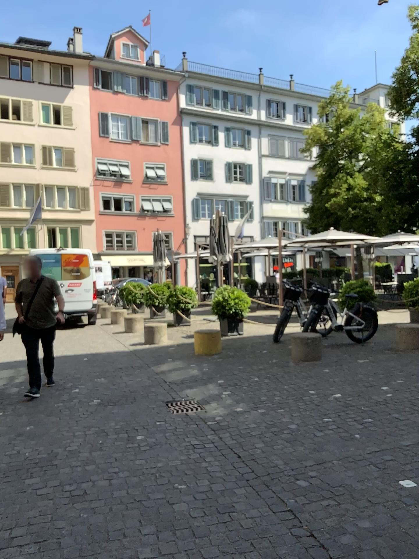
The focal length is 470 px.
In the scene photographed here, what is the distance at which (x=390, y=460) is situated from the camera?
3.41 m

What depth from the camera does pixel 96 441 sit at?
13.4 ft

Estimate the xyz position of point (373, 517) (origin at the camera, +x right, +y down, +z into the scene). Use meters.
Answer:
(0.93, 1.37, 2.68)

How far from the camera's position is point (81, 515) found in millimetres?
2789

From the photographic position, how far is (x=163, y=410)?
4984 millimetres

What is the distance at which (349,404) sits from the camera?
191 inches

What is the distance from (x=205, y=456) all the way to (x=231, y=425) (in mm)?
777

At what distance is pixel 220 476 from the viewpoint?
3318 mm

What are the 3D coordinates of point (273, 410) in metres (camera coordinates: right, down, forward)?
(0.64, 1.37, 4.84)

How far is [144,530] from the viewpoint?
2615 millimetres

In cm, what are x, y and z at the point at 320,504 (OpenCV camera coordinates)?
(67, 138, 286)

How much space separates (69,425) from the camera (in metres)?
4.52

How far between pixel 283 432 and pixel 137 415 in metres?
1.56

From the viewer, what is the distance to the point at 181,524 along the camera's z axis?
2.68 m
